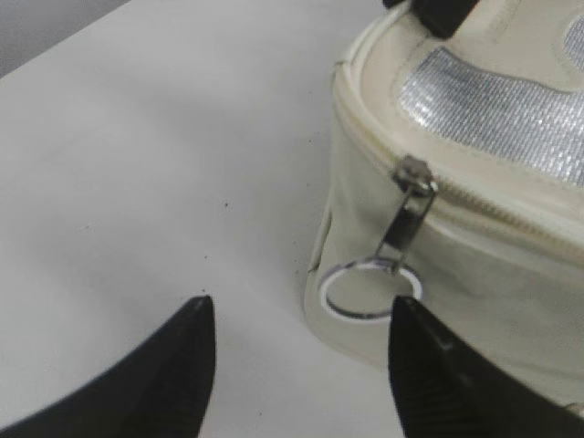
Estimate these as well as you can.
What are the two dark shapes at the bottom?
The gripper's fingers
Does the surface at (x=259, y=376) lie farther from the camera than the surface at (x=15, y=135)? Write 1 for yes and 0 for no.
0
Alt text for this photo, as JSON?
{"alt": "A cream-coloured fabric pouch with a metal zipper pull on a pale surface, with two dark gripper fingers in the foreground"}
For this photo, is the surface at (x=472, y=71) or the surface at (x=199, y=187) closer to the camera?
the surface at (x=472, y=71)
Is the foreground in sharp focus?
No, the dark gripper fingers at the bottom look blurry.
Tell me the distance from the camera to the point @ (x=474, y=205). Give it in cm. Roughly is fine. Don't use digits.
ten centimetres
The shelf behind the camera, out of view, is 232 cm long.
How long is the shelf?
The shelf is 232 cm long.
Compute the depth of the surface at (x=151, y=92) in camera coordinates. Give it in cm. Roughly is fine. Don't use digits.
thirty-two centimetres
